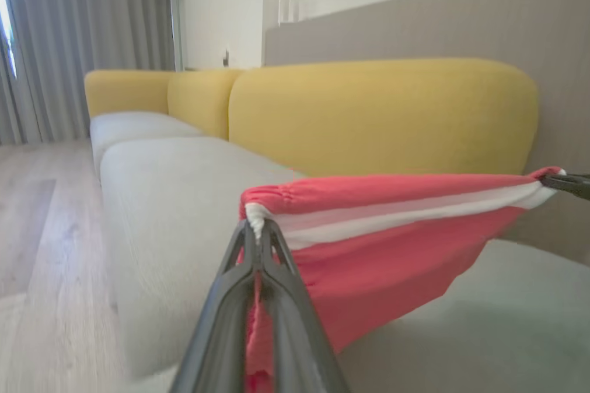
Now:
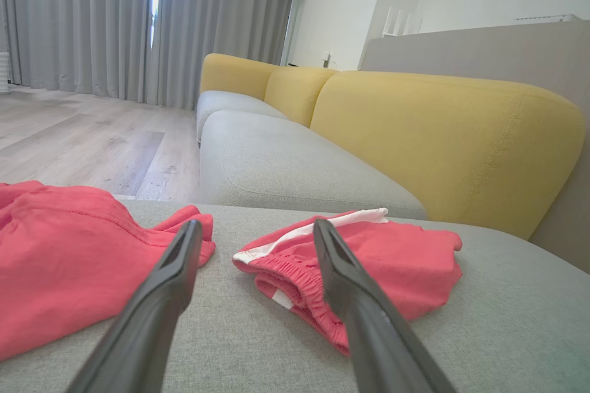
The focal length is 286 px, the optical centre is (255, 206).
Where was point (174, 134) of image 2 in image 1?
[69, 177]
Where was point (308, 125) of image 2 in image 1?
[226, 137]
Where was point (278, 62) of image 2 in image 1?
[172, 67]
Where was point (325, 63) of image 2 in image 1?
[225, 62]
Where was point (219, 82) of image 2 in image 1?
[109, 103]
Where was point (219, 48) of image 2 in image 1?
[101, 60]
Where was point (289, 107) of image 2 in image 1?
[199, 118]
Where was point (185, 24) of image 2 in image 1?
[51, 41]
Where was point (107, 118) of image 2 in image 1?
out of view
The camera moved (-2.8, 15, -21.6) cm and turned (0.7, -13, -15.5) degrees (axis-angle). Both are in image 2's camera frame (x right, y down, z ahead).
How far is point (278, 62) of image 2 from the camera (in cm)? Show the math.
Match in image 1: (172, 67)
Lens distortion: small
Corrected for the turn = (172, 67) rotated by (-0.7, 13, 15.5) degrees = (277, 67)
Parallax in y = 67 - 62 = 5 px, too small to triangulate
Estimated depth ≈ 339.0 cm
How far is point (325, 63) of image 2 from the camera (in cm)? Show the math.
Match in image 1: (225, 62)
Lens distortion: small
Corrected for the turn = (225, 62) rotated by (-0.7, 13, 15.5) degrees = (329, 70)
Parallax in y = 70 - 63 = 7 px, too small to triangulate
Estimated depth ≈ 220.0 cm
